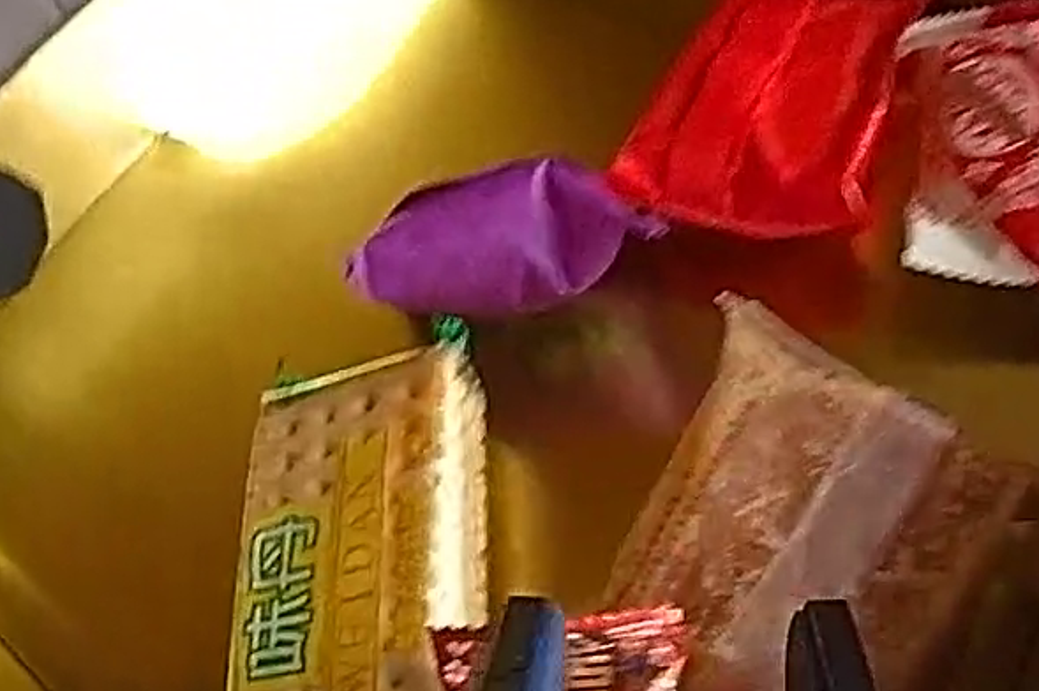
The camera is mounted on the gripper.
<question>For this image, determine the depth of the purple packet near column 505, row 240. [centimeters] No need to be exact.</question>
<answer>In this image, the depth of the purple packet near column 505, row 240 is roughly 19 centimeters.</answer>
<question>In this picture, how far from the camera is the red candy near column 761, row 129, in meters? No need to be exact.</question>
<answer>The camera is separated from the red candy near column 761, row 129 by 0.23 meters.</answer>
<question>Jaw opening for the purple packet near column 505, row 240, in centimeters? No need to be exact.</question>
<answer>The span of the purple packet near column 505, row 240 from edge to edge is 3 centimeters.</answer>
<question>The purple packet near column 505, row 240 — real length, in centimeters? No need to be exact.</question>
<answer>The object referred to as the purple packet near column 505, row 240 is roughly 5 centimeters long.</answer>
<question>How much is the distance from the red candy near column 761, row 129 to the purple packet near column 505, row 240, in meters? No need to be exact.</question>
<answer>The direct distance between the red candy near column 761, row 129 and the purple packet near column 505, row 240 works out to 0.07 meters.</answer>
